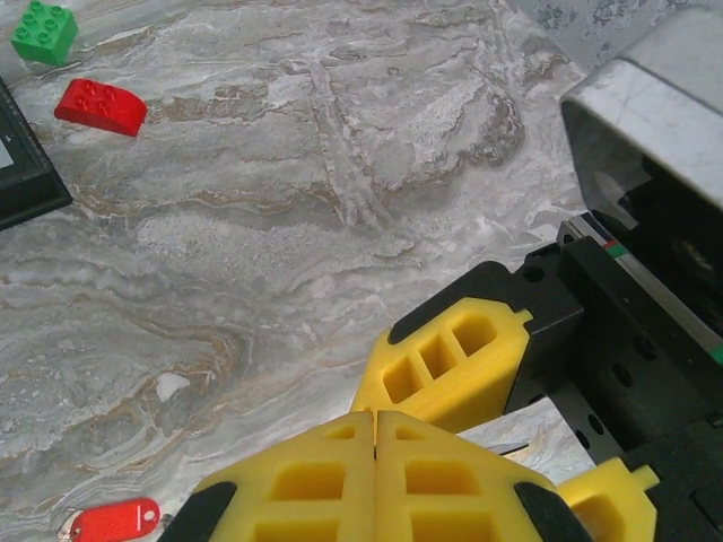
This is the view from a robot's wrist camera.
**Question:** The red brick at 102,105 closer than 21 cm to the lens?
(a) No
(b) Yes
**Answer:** a

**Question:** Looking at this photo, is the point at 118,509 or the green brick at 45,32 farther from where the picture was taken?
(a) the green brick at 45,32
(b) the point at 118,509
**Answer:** a

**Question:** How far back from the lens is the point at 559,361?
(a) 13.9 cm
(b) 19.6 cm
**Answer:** a

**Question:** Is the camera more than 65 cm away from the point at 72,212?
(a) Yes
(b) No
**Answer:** b

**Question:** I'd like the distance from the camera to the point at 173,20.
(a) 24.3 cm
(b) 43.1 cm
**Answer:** b

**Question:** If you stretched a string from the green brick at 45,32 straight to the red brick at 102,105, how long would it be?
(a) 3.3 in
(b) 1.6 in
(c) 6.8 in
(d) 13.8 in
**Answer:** a

